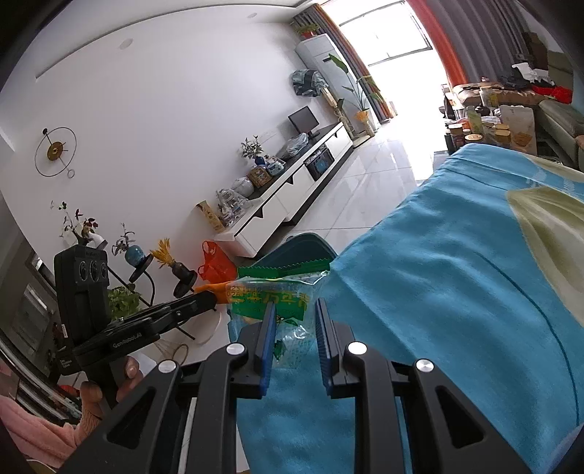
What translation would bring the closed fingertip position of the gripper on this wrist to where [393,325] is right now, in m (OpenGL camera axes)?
(0.070, -0.016, -0.014)

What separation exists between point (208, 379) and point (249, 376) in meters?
0.014

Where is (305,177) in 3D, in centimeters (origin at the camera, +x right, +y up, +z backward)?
(10.1, 68.2, -196.4)

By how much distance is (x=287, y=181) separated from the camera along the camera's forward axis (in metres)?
1.823

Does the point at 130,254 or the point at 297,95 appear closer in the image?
the point at 130,254

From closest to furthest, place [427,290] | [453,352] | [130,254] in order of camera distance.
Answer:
[453,352], [427,290], [130,254]

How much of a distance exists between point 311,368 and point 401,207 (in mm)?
187

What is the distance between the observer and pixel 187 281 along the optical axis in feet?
4.705

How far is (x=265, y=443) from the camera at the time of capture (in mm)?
119

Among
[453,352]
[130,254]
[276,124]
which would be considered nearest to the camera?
[453,352]

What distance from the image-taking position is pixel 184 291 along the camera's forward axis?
1.418 meters

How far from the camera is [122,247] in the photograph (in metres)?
1.108

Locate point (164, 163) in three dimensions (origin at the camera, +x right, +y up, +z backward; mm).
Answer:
(-1016, 698, -1443)

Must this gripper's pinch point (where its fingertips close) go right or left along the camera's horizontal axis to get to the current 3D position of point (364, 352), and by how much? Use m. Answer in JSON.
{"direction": "right", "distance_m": 0.025}

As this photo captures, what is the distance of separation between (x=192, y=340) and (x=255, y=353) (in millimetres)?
1721

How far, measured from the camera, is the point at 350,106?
2532 millimetres

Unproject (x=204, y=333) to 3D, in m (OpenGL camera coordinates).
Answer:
(-0.659, -0.593, -1.483)

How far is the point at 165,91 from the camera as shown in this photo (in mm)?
1329

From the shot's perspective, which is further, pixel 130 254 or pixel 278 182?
pixel 278 182

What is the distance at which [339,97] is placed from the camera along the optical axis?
2461 millimetres

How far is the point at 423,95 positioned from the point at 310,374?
4012 mm

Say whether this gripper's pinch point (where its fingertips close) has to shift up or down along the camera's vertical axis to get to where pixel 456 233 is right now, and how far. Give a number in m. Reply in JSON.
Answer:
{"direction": "up", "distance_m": 0.053}

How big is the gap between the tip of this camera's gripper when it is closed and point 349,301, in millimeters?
68

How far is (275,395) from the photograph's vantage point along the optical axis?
14.8 cm

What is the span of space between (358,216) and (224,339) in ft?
4.072

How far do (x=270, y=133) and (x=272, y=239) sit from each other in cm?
114.0
